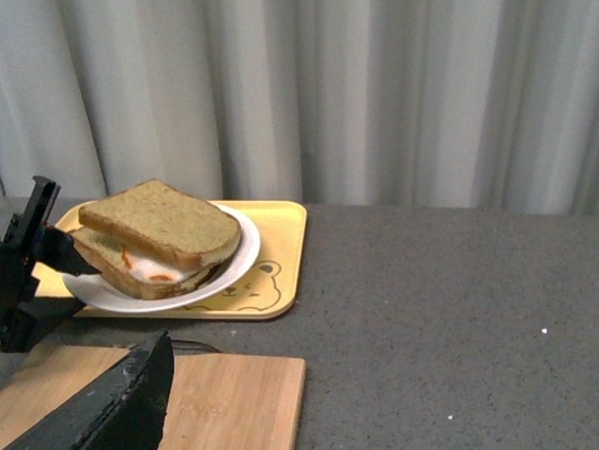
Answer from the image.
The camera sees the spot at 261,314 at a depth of 0.510 metres.
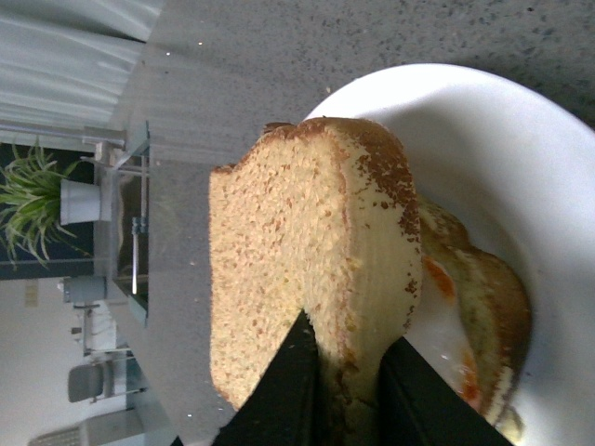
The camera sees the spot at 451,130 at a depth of 0.129 metres.
